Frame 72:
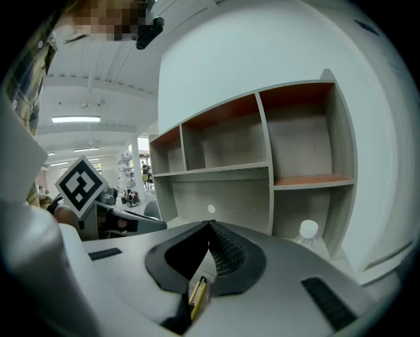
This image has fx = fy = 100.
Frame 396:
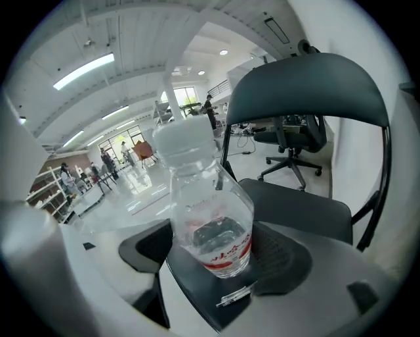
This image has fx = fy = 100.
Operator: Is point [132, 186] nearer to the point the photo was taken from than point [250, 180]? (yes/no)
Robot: No
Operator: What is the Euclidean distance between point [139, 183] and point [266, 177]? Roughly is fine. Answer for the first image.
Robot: 4.17 m
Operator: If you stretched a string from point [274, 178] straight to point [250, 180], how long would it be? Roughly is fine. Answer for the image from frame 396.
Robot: 0.68 m
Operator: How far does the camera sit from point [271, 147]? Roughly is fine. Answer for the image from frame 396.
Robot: 1.25 m
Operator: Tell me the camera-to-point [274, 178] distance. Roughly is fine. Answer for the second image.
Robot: 0.87 m
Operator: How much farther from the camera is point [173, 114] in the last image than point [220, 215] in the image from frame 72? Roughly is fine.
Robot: 2.27 m
